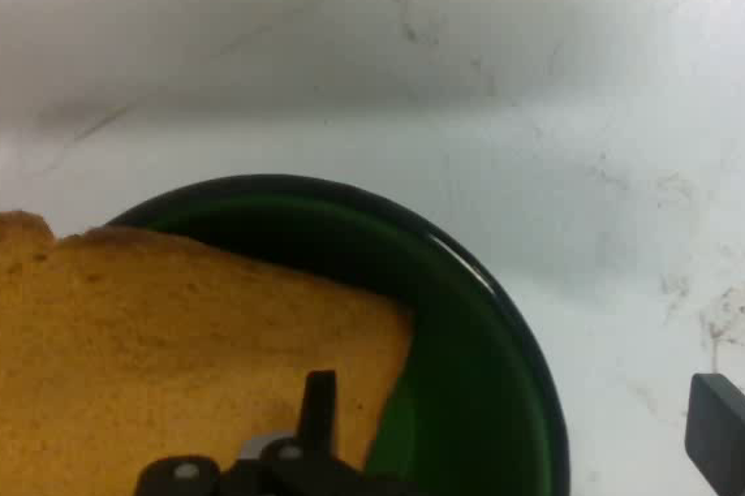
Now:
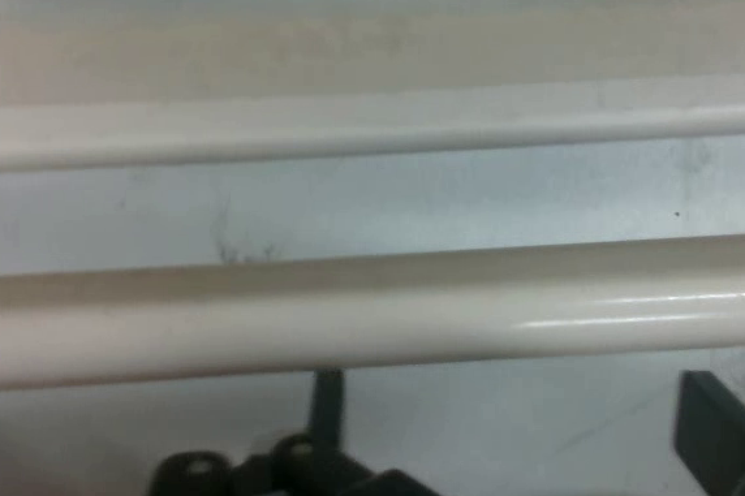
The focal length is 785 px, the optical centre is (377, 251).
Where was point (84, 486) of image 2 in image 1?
out of view
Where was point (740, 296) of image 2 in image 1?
out of view
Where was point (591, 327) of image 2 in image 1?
out of view
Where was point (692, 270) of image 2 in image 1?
out of view
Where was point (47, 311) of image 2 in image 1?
out of view
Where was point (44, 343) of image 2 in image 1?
out of view
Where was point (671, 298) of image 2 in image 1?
out of view
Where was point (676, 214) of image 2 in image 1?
out of view
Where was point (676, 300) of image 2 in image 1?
out of view
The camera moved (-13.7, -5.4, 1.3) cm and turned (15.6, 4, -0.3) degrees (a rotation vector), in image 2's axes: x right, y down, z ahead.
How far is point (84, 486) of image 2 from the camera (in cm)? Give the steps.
Same point in image 1: out of view, so can't triangulate
Estimated depth: about 25.2 cm
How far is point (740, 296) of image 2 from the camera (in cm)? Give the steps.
Same point in image 1: out of view, so can't triangulate
Estimated depth: about 13.8 cm
